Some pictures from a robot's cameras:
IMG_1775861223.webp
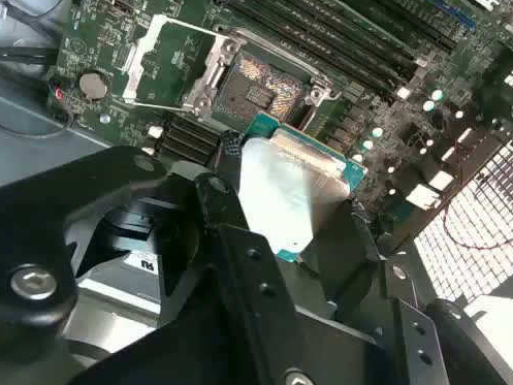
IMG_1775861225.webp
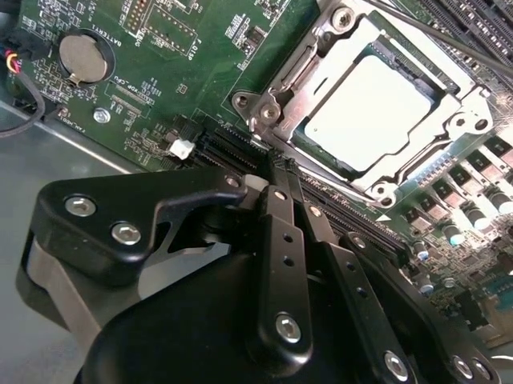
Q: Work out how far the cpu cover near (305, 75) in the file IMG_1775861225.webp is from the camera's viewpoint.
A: 13.1 cm
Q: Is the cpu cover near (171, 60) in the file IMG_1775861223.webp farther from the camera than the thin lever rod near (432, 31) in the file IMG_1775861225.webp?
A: yes
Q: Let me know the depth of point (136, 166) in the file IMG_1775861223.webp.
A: 10.2 cm
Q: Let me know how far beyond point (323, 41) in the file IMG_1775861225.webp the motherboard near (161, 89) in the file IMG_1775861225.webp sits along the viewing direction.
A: 2.0 cm
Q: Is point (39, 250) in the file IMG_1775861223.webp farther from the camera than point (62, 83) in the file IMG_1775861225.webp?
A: no
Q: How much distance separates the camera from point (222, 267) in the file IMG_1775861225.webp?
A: 8.0 cm
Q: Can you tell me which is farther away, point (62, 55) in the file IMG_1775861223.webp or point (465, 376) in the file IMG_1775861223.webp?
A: point (62, 55) in the file IMG_1775861223.webp
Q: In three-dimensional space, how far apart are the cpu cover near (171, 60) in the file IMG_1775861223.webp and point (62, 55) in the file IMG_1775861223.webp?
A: 7.9 cm
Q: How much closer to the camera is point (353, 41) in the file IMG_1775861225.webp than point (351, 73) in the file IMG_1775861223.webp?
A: 17.7 cm
